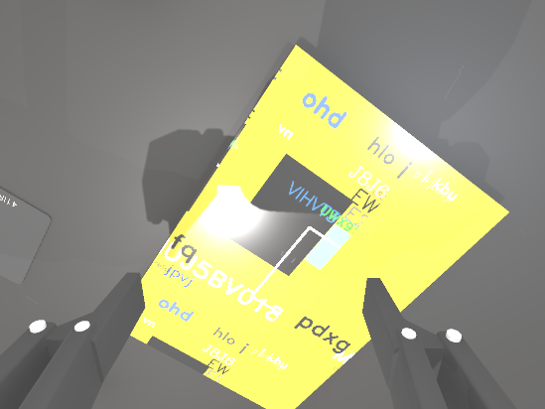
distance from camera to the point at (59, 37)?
15.1 cm

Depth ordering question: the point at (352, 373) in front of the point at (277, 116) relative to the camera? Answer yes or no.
No

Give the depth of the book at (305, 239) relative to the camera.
17.0 cm

